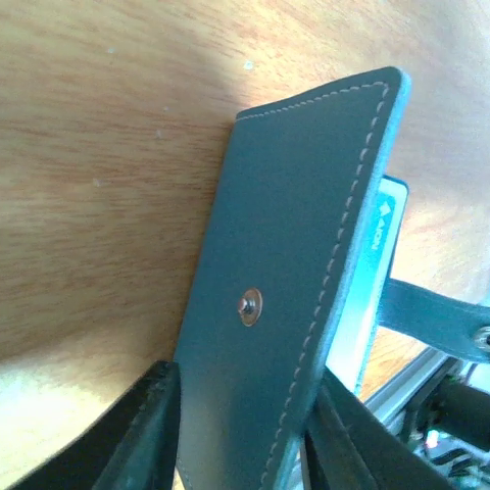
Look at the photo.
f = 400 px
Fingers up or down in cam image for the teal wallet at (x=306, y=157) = Up
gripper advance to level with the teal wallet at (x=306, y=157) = 24 mm
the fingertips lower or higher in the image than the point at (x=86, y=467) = Higher
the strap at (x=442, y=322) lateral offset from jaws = 71 mm to the right
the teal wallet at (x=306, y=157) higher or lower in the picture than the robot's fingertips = Higher
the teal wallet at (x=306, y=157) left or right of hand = Right
